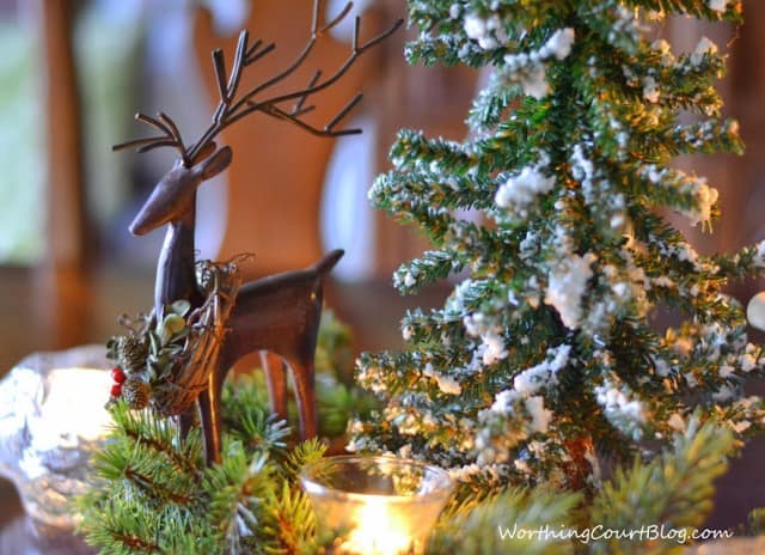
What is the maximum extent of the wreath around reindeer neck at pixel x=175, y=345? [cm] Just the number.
9.0
